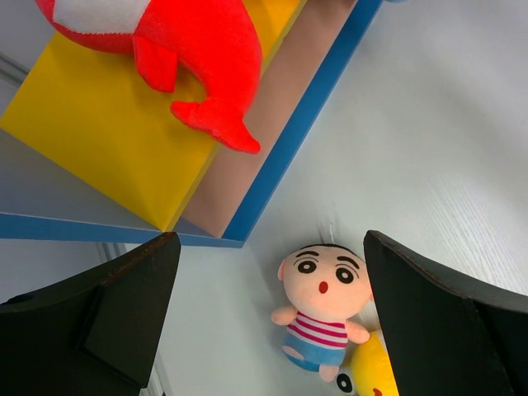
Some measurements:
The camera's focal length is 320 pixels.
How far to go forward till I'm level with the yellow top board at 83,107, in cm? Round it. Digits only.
16
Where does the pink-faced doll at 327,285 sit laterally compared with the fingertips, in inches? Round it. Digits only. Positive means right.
+3
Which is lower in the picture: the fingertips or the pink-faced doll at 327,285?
The pink-faced doll at 327,285.
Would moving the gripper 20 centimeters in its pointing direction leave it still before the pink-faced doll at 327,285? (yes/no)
No.
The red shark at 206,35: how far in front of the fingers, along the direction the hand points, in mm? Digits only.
143
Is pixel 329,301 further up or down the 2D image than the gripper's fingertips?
Down.
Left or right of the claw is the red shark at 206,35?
left
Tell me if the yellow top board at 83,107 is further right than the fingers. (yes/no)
No.
